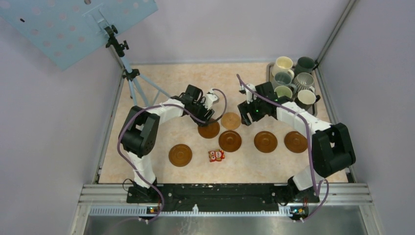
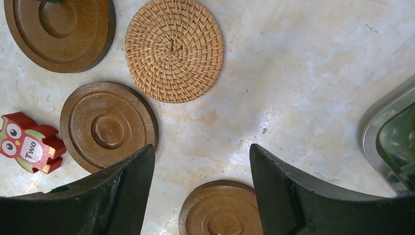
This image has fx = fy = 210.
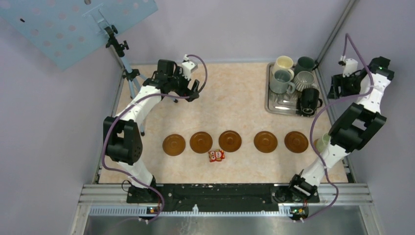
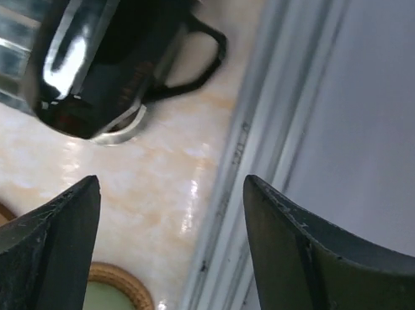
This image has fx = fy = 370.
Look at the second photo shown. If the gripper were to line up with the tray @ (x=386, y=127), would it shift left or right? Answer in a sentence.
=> For alignment with the tray @ (x=386, y=127), the direction of travel is right.
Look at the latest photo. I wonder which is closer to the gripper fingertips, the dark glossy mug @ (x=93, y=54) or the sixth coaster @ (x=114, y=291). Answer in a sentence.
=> Of the dark glossy mug @ (x=93, y=54) and the sixth coaster @ (x=114, y=291), the one closer to the gripper's fingertips is the dark glossy mug.
